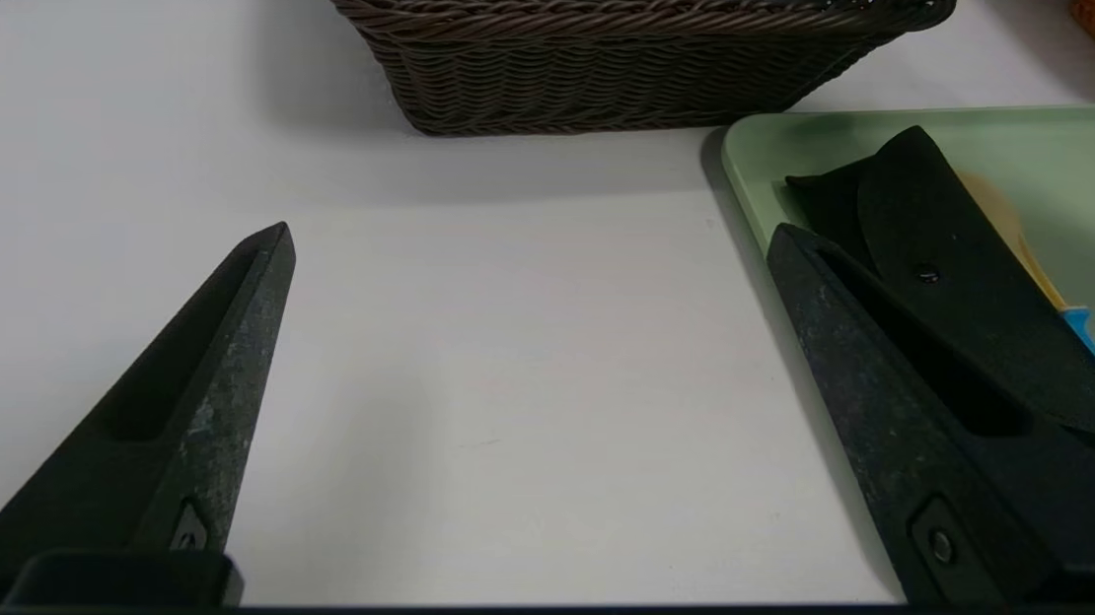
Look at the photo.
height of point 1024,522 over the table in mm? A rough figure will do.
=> It's 193 mm up.
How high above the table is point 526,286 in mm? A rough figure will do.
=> It's 0 mm up.
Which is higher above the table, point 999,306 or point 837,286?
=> It's point 837,286.
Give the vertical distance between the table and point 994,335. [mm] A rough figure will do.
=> It's 37 mm up.
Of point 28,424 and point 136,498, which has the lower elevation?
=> It's point 28,424.
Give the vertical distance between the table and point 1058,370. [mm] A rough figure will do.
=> Its height is 39 mm.
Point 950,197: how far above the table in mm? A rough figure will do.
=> Its height is 41 mm.
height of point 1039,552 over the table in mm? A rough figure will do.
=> It's 193 mm up.
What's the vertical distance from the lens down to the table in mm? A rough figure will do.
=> The camera is at 256 mm.
